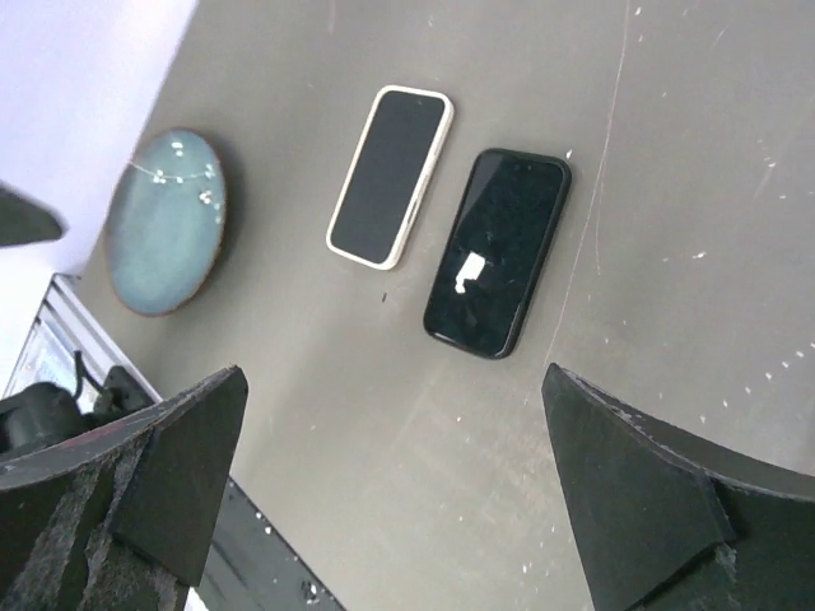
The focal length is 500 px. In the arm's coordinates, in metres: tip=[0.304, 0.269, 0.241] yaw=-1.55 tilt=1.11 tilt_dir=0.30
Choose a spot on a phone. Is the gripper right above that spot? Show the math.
Phone: at (499, 250)
Where the gripper would land: (558, 387)
Gap right in the image ≈ -0.036 m
Gap up in the image ≈ 0.100 m
Image right, in the arm's axes = (cos(yaw), sin(yaw)) = (cos(-1.55), sin(-1.55)) = (0.021, -1.000)
Image up, in the arm's axes = (-sin(yaw), cos(yaw)) = (1.000, 0.021)
Move = gap right × image right + gap up × image up = -0.036 × (0.021, -1.000) + 0.100 × (1.000, 0.021) = (0.099, 0.038) m
Target = tip + move = (0.304, 0.269) + (0.099, 0.038) = (0.403, 0.307) m
Length of the move = √(0.099² + 0.038²) = 0.106 m
Lined up (within 0.02 m)? 0.106 ≥ 0.02, so no
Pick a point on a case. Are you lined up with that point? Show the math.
Case: at (389, 173)
Where the gripper would land: (558, 387)
Gap right in the image ≈ -0.129 m
Gap up in the image ≈ 0.178 m
Image right, in the arm's axes = (cos(yaw), sin(yaw)) = (cos(-1.55), sin(-1.55)) = (0.021, -1.000)
Image up, in the arm's axes = (-sin(yaw), cos(yaw)) = (1.000, 0.021)
Move = gap right × image right + gap up × image up = -0.129 × (0.021, -1.000) + 0.178 × (1.000, 0.021) = (0.175, 0.133) m
Target = tip + move = (0.304, 0.269) + (0.175, 0.133) = (0.479, 0.402) m
Length of the move = √(0.175² + 0.133²) = 0.220 m
Lined up (within 0.02 m)? 0.220 ≥ 0.02, so no
